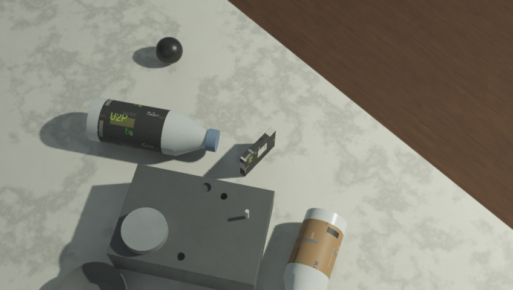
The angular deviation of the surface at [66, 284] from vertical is 29 degrees.
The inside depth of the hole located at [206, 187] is 0.004m.
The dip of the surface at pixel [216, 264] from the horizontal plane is 0 degrees.
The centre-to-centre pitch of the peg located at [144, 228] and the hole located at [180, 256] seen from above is 0.052m.
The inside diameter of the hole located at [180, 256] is 0.010m.
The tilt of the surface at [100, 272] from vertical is 37 degrees.
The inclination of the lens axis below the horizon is 61 degrees.
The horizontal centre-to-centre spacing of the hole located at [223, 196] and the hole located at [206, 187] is 0.025m.
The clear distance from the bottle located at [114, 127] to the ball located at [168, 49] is 0.090m.
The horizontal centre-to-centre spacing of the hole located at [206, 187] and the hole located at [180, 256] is 0.092m.
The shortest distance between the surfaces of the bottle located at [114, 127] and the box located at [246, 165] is 0.038m.
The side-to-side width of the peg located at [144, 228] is 0.053m.
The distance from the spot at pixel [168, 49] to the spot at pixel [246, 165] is 0.215m.
